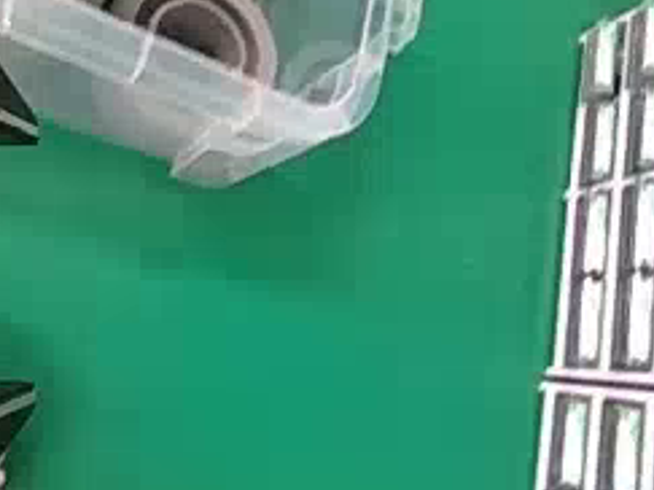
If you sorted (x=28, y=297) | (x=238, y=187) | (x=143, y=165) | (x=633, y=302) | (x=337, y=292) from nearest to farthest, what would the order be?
1. (x=28, y=297)
2. (x=143, y=165)
3. (x=238, y=187)
4. (x=337, y=292)
5. (x=633, y=302)

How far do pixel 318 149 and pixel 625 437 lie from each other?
0.300 metres

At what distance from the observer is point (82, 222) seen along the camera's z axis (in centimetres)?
32.6

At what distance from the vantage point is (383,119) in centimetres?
44.9

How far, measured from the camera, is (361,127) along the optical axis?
0.438 m

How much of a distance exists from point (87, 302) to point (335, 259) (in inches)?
6.66

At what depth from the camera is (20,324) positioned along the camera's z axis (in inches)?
11.90

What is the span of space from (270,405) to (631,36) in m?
0.439

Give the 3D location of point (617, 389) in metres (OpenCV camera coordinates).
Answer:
(0.214, 0.107, 0.443)

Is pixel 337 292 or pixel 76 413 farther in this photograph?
pixel 337 292

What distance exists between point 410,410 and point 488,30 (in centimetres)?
33.1

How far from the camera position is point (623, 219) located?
19.13 inches

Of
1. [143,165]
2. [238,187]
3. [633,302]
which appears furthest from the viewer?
[633,302]

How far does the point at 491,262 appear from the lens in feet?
1.601

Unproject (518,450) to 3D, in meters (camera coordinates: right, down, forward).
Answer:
(0.154, 0.167, 0.477)

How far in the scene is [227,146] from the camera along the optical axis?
0.980 ft

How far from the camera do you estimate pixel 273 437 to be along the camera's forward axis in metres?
0.370

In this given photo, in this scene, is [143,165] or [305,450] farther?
[305,450]

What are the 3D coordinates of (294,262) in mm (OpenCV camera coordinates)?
(-23, 12, 394)

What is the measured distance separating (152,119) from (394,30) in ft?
0.417

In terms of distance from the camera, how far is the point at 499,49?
20.66 inches

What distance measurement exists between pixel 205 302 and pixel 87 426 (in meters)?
0.099

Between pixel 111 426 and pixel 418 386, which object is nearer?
pixel 111 426
